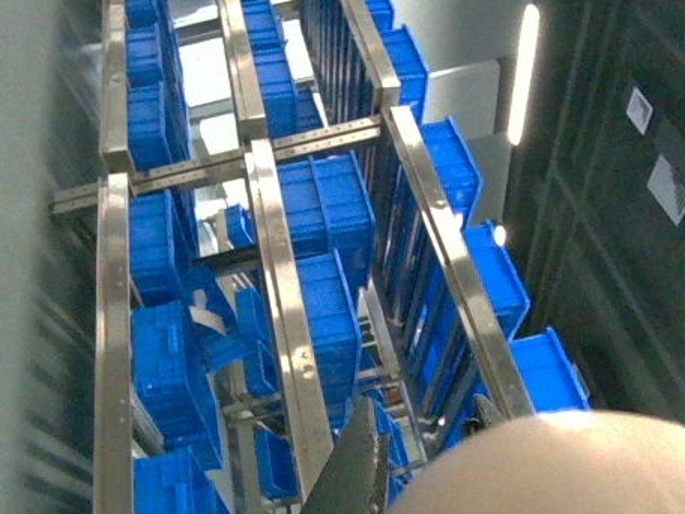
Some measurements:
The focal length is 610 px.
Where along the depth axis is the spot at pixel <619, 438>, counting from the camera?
It's roughly 2.9 inches from the lens.
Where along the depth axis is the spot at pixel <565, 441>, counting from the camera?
It's roughly 3.0 inches from the lens.
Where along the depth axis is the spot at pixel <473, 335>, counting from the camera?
It's roughly 70.3 inches from the lens.
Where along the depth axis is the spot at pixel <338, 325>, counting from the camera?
It's roughly 74.9 inches from the lens.
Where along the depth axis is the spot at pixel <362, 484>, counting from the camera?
It's roughly 3.3 inches from the lens.
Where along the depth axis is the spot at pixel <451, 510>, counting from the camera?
It's roughly 2.9 inches from the lens.
